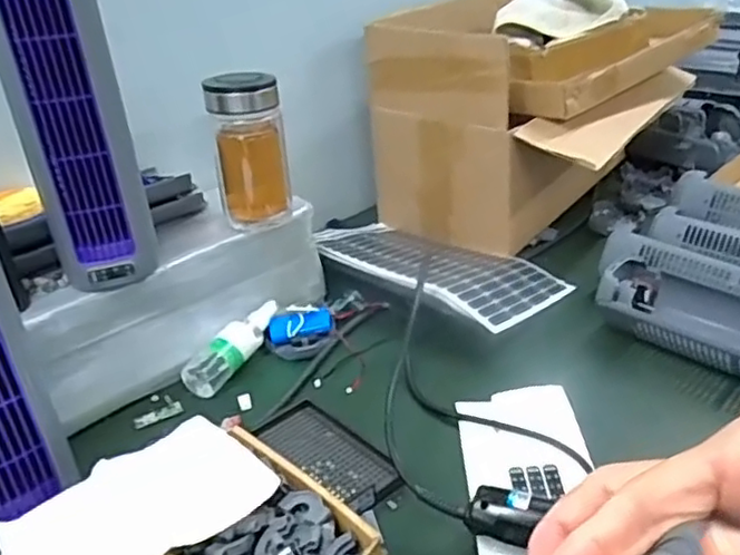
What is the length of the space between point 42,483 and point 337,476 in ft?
0.736

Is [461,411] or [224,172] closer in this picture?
[461,411]

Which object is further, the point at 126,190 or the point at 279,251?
the point at 279,251

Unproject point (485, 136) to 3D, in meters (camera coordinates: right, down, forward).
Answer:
(0.139, -0.169, 0.838)

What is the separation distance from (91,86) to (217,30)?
115.5cm

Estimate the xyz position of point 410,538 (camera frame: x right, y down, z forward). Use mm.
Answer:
(33, 203, 554)

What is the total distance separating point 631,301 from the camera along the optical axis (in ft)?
2.381

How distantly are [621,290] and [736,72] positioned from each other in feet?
2.712

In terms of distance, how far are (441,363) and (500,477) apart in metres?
0.156

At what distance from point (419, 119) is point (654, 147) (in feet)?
1.478

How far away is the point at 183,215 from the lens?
807 mm

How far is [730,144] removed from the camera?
1082 millimetres

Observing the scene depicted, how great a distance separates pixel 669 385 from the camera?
2.238 feet

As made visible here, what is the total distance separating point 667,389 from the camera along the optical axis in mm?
680

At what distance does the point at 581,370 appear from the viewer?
2.339ft

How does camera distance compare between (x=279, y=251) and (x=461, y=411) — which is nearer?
(x=461, y=411)

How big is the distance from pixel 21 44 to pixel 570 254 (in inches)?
26.24

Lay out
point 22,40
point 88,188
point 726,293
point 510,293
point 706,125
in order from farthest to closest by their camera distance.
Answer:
point 706,125, point 510,293, point 726,293, point 88,188, point 22,40

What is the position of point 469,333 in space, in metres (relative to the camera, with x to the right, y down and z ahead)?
(0.105, 0.059, 0.736)

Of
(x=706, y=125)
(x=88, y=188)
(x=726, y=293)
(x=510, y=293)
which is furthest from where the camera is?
(x=706, y=125)

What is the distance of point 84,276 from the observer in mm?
667

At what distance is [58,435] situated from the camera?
0.589m

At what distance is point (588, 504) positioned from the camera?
0.226 meters
